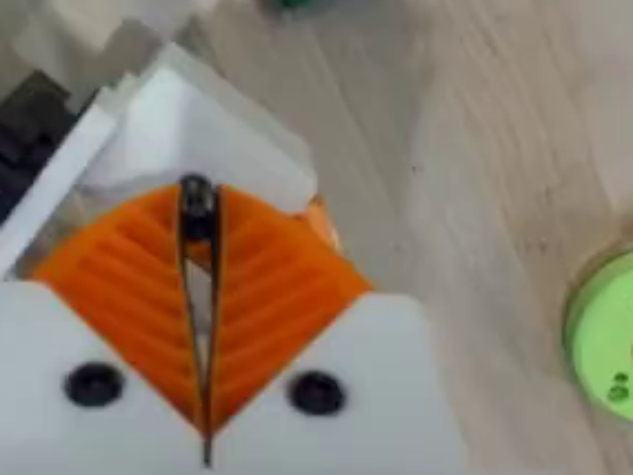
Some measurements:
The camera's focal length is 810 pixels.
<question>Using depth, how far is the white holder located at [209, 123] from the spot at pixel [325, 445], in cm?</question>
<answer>approx 9.7cm</answer>
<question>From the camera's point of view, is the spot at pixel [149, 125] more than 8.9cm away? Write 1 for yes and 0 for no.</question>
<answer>1</answer>
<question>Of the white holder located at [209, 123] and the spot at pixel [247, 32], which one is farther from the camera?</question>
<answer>That would be the spot at pixel [247, 32].</answer>
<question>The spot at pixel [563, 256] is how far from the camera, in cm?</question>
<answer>It's about 41.6cm away.</answer>
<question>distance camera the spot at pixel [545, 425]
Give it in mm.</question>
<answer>About 452mm.</answer>
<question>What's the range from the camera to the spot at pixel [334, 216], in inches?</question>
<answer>15.9in.</answer>
